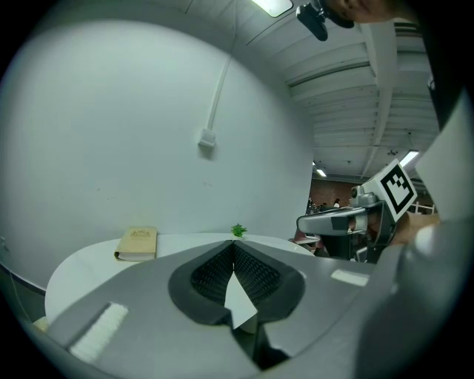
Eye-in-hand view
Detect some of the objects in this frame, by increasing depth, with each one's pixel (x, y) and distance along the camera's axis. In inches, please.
white electrical outlet box: [207, 138]; 23.3 in
small green plant: [237, 230]; 25.3 in

